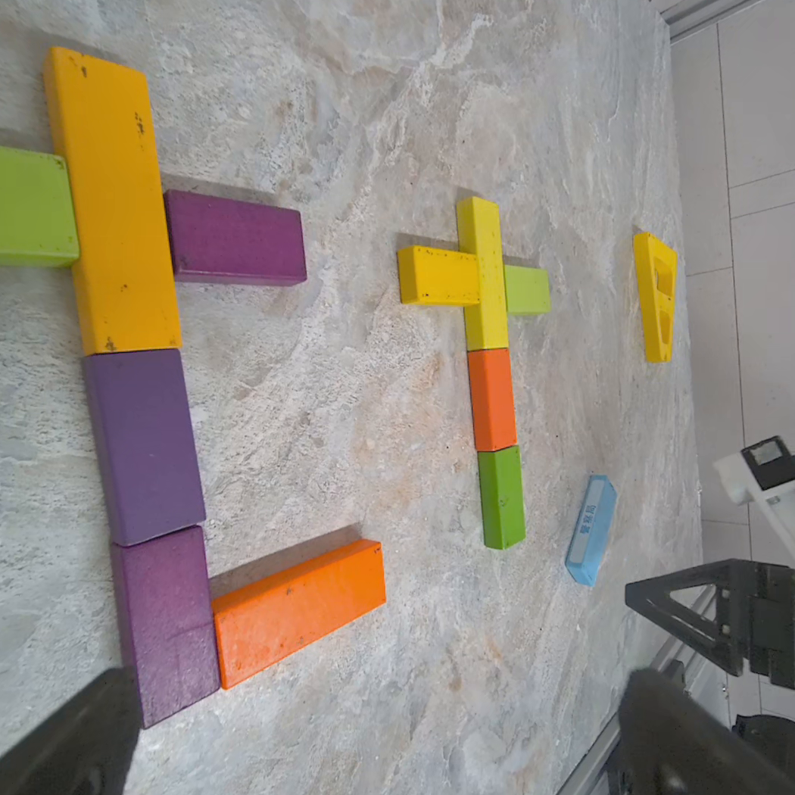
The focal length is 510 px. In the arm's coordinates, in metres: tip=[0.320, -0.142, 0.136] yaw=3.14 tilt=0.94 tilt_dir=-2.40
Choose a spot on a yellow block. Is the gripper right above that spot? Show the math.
Yellow block: pixel (98, 95)
Spot straight below the gripper: (154, 583)
Offset right in the image ≈ -0.027 m
Offset up in the image ≈ 0.149 m
Image right, in the arm's axes = (cos(yaw), sin(yaw)) = (cos(3.14), sin(3.14)) = (-1.000, 0.002)
Image up, in the arm's axes = (-sin(yaw), cos(yaw)) = (-0.002, -1.000)
Move = offset right × image right + offset up × image up = -0.027 × (-1.000, 0.002) + 0.149 × (-0.002, -1.000) = (0.027, -0.149) m
Goal = tip + move = (0.320, -0.142) + (0.027, -0.149) = (0.347, -0.291) m
Distance to move = √(0.027² + (-0.149)²) = 0.151 m
Lined up (within 0.02 m)? 0.151 ≥ 0.02, so no
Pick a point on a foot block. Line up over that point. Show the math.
Foot block: pixel (133, 382)
Spot straight below the gripper: (154, 583)
Offset right in the image ≈ -0.011 m
Offset up in the image ≈ 0.063 m
Image right, in the arm's axes = (cos(yaw), sin(yaw)) = (cos(3.14), sin(3.14)) = (-1.000, 0.002)
Image up, in the arm's axes = (-sin(yaw), cos(yaw)) = (-0.002, -1.000)
Move = offset right × image right + offset up × image up = -0.011 × (-1.000, 0.002) + 0.063 × (-0.002, -1.000) = (0.011, -0.063) m
Goal = tip + move = (0.320, -0.142) + (0.011, -0.063) = (0.331, -0.205) m
Distance to move = √(0.011² + (-0.063)²) = 0.064 m
Lined up before moving (within 0.02 m)? 0.064 ≥ 0.02, so no
